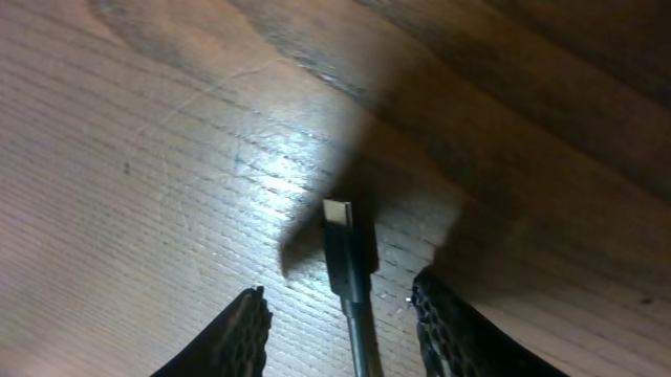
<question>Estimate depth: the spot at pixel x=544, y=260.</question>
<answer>The depth is 0.083 m.</answer>
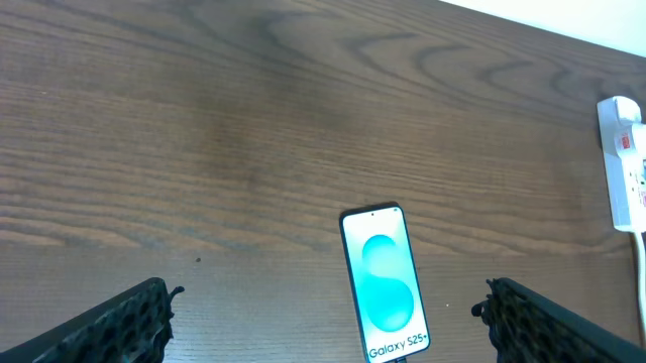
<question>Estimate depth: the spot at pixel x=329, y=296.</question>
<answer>The depth is 0.337 m.</answer>
